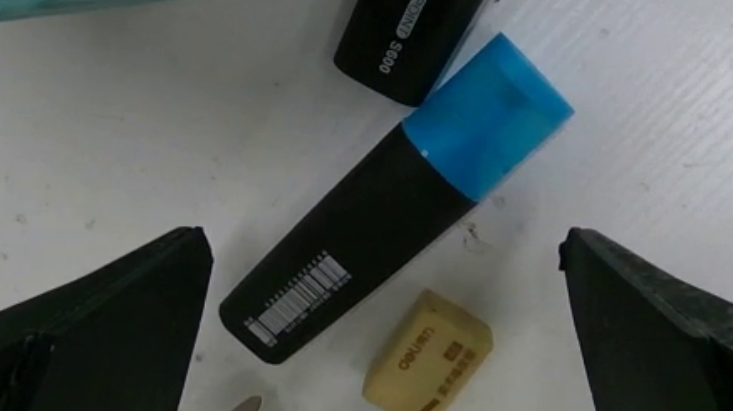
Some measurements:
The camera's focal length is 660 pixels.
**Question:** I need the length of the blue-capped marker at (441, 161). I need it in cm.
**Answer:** about 10.2 centimetres

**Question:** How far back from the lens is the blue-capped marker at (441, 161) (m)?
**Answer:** about 0.151 metres

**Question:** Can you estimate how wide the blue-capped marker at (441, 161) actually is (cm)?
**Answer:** about 2.6 centimetres

